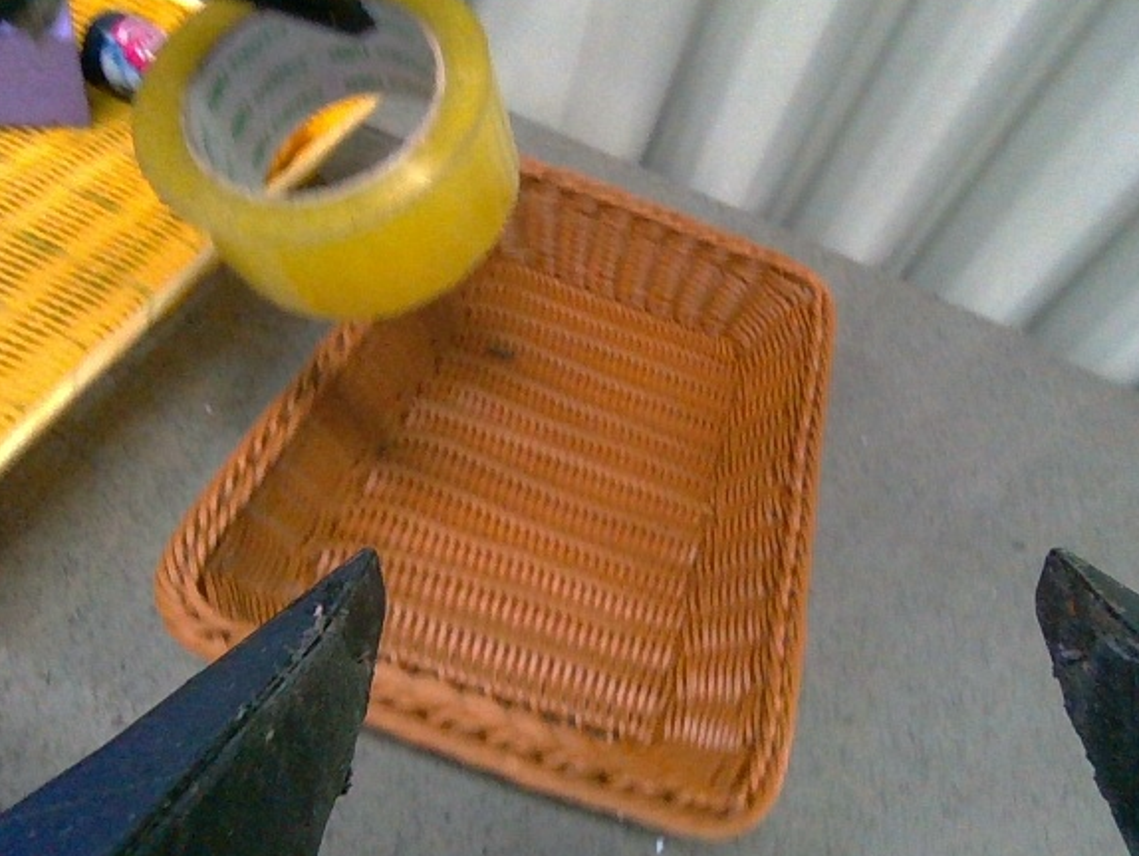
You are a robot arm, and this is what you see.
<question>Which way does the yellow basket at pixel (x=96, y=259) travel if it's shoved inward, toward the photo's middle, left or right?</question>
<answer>right</answer>
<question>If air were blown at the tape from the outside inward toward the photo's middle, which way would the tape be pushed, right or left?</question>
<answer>right</answer>
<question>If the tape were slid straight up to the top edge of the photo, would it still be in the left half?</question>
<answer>yes</answer>
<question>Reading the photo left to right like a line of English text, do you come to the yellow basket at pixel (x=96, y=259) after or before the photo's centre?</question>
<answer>before</answer>
